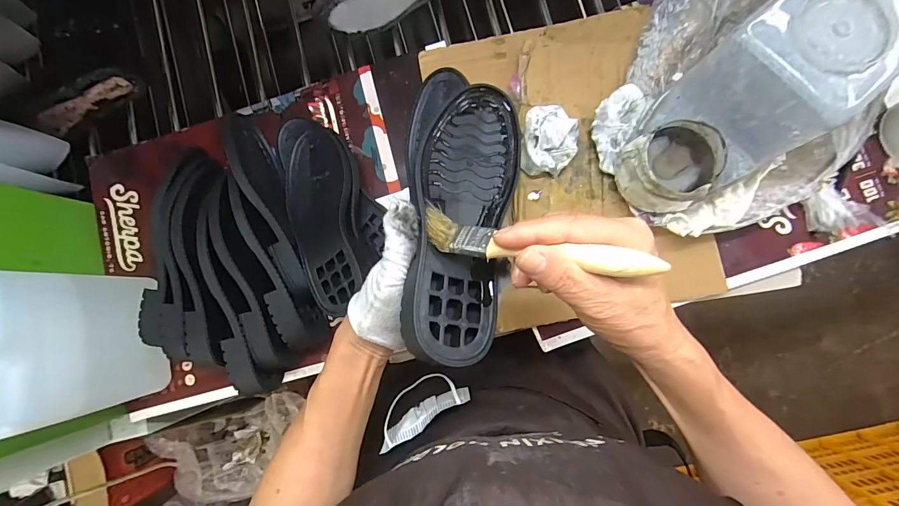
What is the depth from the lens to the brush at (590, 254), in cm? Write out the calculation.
Edges: (425, 217), (667, 271)
Actual size across the line of sight ≈ 14.7 cm
Apparent size = √((667 − 425)² + (271 − 217)²) = 248 px
Focal length ≈ 380 px
Depth = focal length × actual size / apparent size = 380 × 14.7 / 248 = 22.5 cm
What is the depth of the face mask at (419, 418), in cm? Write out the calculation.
Edges: (379, 452), (469, 391)
Actual size across the line of sight ≈ 10.4 cm
Apparent size = √((469 − 379)² + (452 − 391)²) = 109 px
Depth = focal length × actual size / apparent size = 380 × 10.4 / 109 = 36.3 cm
